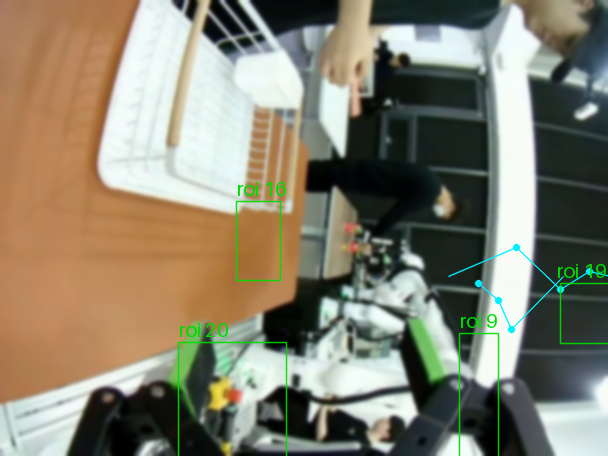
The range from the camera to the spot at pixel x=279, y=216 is 1057 millimetres.
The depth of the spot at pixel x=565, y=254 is 3046 millimetres.
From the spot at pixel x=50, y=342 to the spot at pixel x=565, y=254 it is 4219 millimetres.
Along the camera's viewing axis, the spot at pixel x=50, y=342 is 313 millimetres out.
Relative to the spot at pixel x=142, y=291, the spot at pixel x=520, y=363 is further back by 2639 millimetres.
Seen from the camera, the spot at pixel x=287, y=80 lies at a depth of 629 millimetres.
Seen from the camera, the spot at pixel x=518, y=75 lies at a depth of 3178 millimetres.
